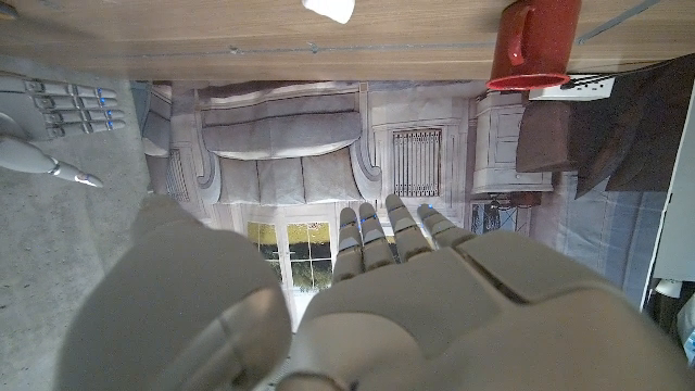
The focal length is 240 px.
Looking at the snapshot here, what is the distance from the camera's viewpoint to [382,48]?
1.461 ft

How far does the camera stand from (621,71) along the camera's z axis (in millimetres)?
517

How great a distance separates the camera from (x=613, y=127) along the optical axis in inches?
24.43

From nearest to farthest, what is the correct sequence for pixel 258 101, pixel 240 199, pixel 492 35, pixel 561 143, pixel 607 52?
1. pixel 492 35
2. pixel 607 52
3. pixel 561 143
4. pixel 258 101
5. pixel 240 199

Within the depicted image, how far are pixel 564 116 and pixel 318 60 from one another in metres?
0.645

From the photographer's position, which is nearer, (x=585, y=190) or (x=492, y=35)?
(x=492, y=35)

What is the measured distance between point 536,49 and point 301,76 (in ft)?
1.807

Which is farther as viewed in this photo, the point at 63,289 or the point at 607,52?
the point at 63,289

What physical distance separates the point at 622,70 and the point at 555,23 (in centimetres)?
43.7

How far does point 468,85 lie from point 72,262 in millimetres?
1188

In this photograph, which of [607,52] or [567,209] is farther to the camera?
[567,209]

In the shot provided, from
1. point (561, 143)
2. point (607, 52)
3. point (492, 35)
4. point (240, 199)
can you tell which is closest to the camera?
point (492, 35)

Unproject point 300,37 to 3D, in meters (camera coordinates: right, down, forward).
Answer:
(-0.072, -0.253, 0.401)

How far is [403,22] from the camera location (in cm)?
34.6

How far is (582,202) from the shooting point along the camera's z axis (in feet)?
2.177

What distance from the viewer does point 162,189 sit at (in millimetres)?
899

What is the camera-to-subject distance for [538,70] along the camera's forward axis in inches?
11.04

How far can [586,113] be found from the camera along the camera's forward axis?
0.625m

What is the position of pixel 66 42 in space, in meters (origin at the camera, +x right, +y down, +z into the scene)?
(-0.517, -0.275, 0.452)

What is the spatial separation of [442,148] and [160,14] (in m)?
0.661

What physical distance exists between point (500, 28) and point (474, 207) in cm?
50.3

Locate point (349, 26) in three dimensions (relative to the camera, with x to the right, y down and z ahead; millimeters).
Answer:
(8, -245, 365)

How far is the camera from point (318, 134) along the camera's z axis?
76.4 centimetres
